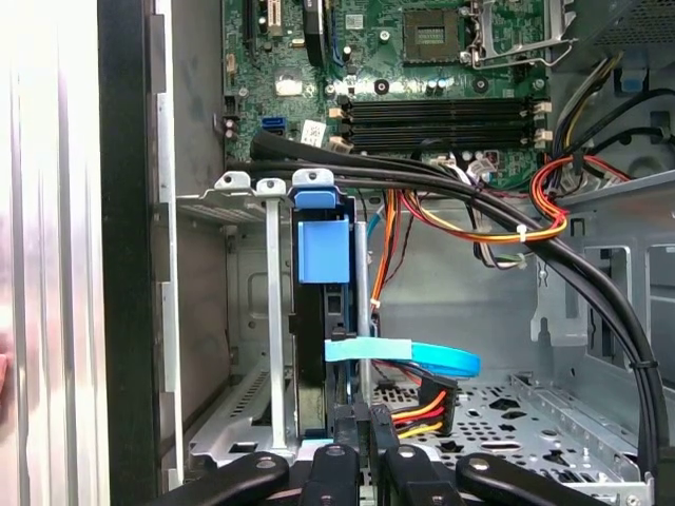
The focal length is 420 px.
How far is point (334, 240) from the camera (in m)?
0.176
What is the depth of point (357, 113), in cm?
30.9
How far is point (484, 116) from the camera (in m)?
0.309
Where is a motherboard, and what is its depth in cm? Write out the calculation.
Position in the image: (348, 76)
Edge pixels: (224, 68), (540, 100)
Size in the image = √((540 − 224)² + (100 − 68)²) = 318 px
Physical size ≈ 23.7 cm
Distance from the camera = focal length × physical size / size in the image = 420 × 23.7 / 318 = 31.3 cm
